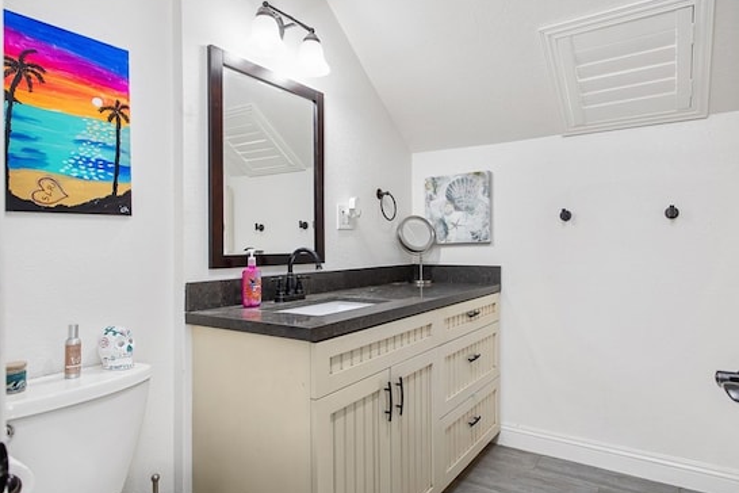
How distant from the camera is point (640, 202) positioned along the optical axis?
215 centimetres

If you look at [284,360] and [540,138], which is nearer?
[284,360]

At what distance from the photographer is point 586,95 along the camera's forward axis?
6.92ft

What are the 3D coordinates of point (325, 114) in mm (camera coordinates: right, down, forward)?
(-214, -650, 2163)

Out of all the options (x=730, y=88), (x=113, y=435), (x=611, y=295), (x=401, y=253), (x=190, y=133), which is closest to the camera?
(x=113, y=435)

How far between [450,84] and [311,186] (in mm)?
958

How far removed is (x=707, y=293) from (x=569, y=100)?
112cm

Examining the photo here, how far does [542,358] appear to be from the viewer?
2.42m

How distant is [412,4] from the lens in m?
2.03

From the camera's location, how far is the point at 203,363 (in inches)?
59.8

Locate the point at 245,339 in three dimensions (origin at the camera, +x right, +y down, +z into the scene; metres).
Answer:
(-0.39, 0.29, 1.40)

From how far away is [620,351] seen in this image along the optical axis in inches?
87.2

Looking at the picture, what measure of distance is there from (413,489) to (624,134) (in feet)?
6.38

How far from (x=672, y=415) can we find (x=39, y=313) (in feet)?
8.58

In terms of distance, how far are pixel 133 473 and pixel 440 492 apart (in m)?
1.21

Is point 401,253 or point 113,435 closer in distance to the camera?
point 113,435

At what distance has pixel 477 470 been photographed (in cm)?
223

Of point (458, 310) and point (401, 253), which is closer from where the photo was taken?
point (458, 310)

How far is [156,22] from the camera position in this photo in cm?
152

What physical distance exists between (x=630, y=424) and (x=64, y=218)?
2578 mm

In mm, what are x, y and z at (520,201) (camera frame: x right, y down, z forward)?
(867, -260, 2486)

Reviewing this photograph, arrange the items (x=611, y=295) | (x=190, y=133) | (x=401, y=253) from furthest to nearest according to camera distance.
(x=401, y=253) → (x=611, y=295) → (x=190, y=133)

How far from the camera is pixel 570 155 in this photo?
2331 mm
